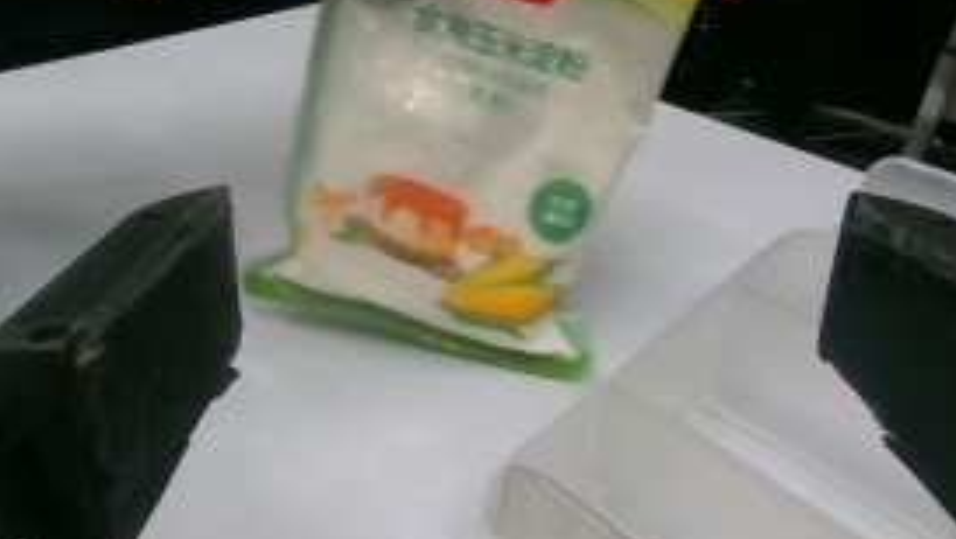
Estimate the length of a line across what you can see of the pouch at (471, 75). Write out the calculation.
True span ≈ 13.0 cm
Opposite edges: (320, 31), (646, 127)
Span in the image = √((646 − 320)² + (127 − 31)²) = 340 px
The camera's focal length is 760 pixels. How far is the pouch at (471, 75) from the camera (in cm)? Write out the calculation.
Depth = focal length × true span ÷ span in the image = 760 × 13.0 ÷ 340 = 29.1 cm
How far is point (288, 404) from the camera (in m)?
0.301
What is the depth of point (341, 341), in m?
0.335
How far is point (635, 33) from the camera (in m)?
0.278
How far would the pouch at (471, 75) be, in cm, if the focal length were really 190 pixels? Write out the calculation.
Depth = focal length × true span ÷ span in the image = 190 × 13.0 ÷ 340 = 7.3 cm
